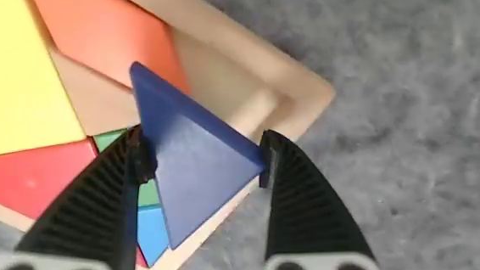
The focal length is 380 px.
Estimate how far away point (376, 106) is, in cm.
13.8
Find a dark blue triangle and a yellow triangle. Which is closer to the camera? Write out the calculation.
Dark blue triangle: pixel (207, 160), depth ≈ 11.3 cm
Yellow triangle: pixel (3, 104), depth ≈ 13.3 cm
Compare the depths: 11.3 < 13.3
Closer: dark blue triangle
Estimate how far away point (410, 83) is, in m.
0.134
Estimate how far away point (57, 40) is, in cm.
12.3
